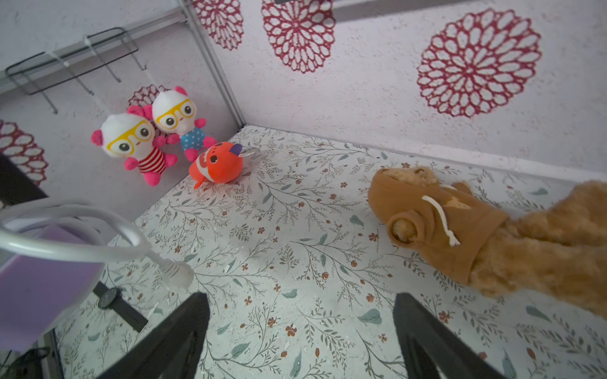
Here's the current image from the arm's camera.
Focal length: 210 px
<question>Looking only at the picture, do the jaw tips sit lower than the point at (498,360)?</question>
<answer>no</answer>
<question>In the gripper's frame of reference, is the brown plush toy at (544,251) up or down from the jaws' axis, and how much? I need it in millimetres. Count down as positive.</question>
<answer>69</answer>
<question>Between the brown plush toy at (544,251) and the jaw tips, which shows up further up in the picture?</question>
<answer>the brown plush toy at (544,251)</answer>
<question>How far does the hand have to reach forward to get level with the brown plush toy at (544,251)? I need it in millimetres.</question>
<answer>109</answer>
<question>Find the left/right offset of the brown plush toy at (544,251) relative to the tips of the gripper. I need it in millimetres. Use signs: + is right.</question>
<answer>254</answer>
